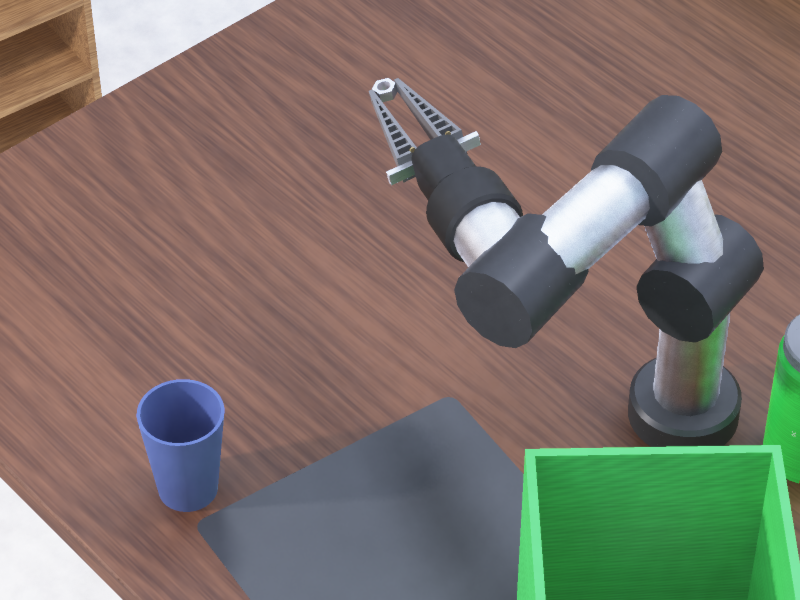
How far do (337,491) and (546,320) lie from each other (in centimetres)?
29.3

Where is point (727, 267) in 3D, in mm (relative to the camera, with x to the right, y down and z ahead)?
(275, -27, 2092)

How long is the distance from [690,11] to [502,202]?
656mm

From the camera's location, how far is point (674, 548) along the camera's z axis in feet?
6.66

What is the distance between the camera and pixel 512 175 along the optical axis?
8.114ft

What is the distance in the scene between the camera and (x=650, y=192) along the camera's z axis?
2.03 metres

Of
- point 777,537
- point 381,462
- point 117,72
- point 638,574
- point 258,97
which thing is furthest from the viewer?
point 117,72

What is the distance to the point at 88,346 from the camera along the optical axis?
7.602 feet

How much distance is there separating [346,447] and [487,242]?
29.3 centimetres

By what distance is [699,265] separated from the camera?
208.3cm

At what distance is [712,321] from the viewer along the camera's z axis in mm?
2084

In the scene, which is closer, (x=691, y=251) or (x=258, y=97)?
(x=691, y=251)

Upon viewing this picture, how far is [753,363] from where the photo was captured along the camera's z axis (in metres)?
2.30

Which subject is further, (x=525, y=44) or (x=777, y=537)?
(x=525, y=44)

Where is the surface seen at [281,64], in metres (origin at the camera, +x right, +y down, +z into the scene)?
(-0.123, -0.245, 2.587)

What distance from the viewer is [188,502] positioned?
217.1 cm

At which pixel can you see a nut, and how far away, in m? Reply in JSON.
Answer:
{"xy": [388, 89], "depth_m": 2.225}

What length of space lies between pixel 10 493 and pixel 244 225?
1.11 meters
